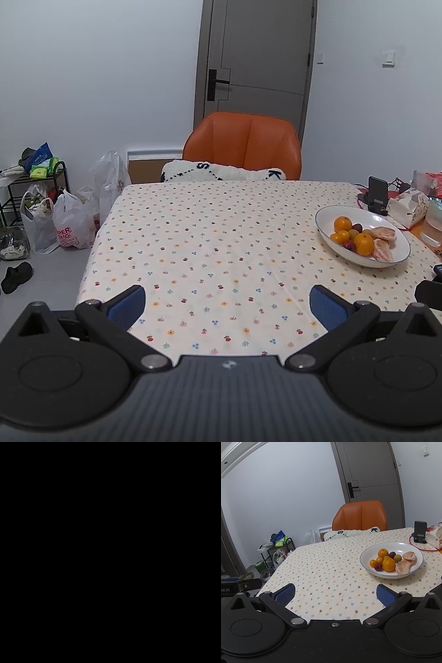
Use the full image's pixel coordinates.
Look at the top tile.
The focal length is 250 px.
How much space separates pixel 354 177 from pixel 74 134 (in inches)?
78.36

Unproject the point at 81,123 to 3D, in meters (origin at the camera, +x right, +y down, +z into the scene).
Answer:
(-1.034, -0.731, 1.575)

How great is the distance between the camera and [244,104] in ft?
5.801

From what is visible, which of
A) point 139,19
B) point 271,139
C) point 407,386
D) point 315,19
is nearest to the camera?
point 407,386

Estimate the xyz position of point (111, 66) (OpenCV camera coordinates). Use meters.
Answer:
(-0.779, -1.097, 1.429)

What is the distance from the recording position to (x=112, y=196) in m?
1.608

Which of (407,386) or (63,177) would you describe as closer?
(407,386)

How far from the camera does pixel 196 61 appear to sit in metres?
1.544

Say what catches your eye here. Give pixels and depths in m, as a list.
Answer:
- counter (196,238): 0.454 m
- orange chair (242,146): 1.036 m

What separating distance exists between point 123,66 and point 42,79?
2.183 ft

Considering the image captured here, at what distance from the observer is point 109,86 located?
1498 mm

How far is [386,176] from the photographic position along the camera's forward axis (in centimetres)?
114.1

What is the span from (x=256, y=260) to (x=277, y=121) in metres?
0.769

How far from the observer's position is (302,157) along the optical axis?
1998mm

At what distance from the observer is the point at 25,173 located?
4.782ft

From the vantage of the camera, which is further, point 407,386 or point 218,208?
point 218,208

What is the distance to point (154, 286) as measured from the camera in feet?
1.122

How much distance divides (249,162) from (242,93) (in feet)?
3.217
